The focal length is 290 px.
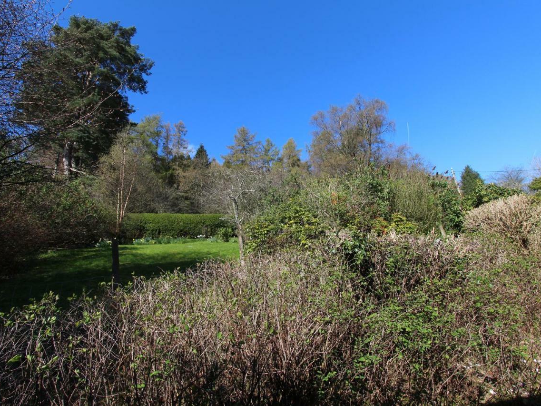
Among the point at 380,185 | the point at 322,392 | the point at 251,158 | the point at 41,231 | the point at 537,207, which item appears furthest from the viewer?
the point at 251,158

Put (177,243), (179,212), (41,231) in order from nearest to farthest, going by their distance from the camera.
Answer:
(41,231)
(177,243)
(179,212)

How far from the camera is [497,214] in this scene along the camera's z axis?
6.81 meters

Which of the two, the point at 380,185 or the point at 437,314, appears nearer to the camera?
the point at 437,314

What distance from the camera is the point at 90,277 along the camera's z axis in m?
6.58

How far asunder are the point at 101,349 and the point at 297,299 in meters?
1.70

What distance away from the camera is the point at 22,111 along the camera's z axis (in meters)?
3.98

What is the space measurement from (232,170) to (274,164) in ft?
50.3

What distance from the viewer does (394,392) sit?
2479mm

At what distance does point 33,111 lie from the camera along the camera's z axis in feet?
13.1

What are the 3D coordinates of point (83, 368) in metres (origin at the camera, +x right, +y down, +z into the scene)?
(-1.29, 1.14, 1.99)

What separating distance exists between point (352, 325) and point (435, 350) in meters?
0.86

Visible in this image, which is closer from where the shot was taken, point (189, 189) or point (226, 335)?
point (226, 335)

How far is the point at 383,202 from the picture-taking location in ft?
31.6

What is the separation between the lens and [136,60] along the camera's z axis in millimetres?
17751

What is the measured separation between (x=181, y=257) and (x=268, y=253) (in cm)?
426

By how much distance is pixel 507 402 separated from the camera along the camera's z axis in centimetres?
257

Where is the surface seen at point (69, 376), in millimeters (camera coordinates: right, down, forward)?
(-1248, 1076, 1801)

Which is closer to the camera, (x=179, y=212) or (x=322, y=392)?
(x=322, y=392)

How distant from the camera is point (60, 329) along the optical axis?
2.06 meters

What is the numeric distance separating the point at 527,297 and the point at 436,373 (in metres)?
2.58

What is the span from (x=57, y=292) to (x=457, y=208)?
1230 cm

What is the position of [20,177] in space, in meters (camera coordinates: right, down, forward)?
(-3.68, -0.38, 4.26)
